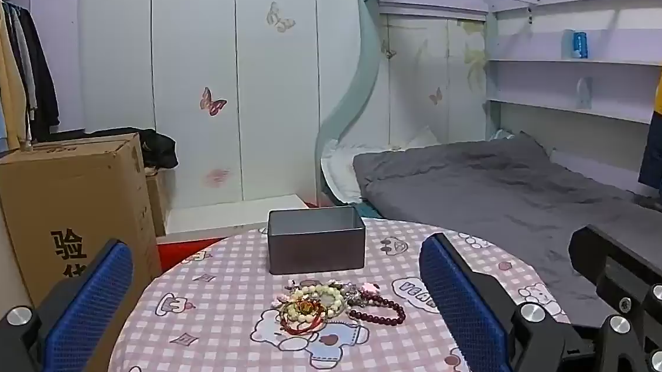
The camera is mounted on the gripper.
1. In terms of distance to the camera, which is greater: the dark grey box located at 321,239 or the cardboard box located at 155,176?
cardboard box
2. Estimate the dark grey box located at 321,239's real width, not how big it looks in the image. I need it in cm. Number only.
14.0
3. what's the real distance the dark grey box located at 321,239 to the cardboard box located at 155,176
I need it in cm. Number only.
103.5
